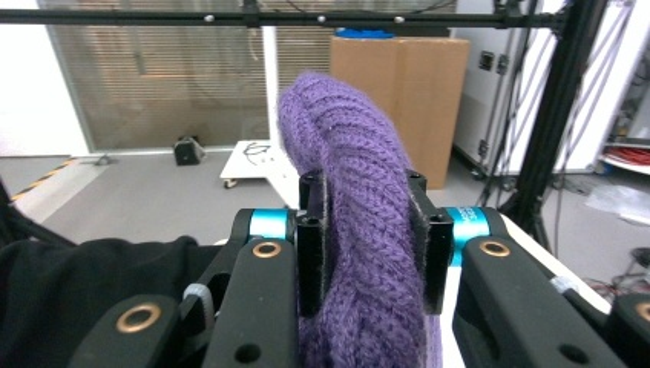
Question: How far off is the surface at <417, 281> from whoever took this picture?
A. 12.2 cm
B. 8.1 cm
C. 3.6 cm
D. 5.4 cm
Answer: B

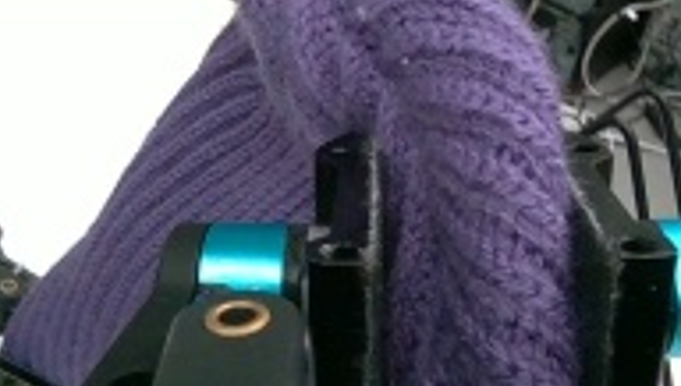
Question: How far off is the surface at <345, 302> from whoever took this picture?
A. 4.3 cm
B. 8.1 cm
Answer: B

